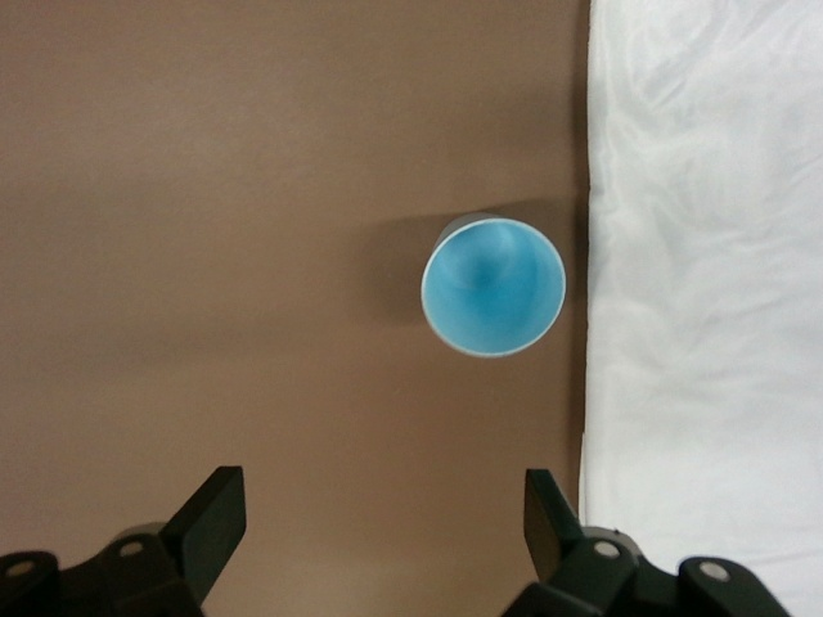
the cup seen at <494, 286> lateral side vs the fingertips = right
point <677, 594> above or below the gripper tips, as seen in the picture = below
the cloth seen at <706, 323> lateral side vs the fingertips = right
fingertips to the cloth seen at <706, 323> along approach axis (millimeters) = 191
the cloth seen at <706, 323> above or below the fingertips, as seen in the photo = above
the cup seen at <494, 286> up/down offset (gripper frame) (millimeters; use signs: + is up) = 65
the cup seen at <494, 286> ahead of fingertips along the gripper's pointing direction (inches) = 7.4
